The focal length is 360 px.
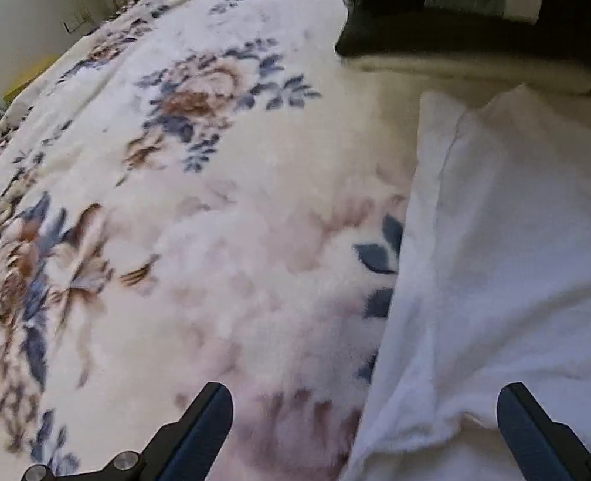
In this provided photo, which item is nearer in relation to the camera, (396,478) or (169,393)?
(396,478)

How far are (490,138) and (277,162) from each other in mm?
175

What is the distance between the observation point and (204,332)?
8.59 inches

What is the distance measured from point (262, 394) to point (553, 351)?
17.6cm

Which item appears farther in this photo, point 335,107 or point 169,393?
point 335,107

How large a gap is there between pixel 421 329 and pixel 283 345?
0.081 metres

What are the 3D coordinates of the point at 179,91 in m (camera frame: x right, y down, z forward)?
(-0.140, -0.172, 0.379)

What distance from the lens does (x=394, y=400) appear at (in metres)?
0.173

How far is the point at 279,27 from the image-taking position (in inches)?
16.25

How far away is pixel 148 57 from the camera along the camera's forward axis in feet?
1.504

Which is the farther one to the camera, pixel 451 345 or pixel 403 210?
pixel 403 210

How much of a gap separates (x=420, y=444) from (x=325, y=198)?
171mm

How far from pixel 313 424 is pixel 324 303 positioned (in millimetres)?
71

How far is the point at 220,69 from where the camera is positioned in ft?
1.255

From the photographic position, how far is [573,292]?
18.0 centimetres

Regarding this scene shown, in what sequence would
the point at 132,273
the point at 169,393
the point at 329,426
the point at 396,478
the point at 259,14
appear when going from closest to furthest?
the point at 396,478
the point at 329,426
the point at 169,393
the point at 132,273
the point at 259,14

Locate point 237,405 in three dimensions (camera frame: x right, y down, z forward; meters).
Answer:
(-0.037, 0.094, 0.194)

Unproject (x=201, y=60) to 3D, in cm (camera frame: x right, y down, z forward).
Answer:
(-12.7, -22.7, 40.7)

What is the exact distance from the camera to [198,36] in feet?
1.483

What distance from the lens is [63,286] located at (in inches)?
10.76

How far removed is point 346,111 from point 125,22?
0.629 m

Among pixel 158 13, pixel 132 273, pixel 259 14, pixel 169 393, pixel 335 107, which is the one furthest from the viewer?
pixel 158 13

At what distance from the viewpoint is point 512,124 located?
0.263 metres
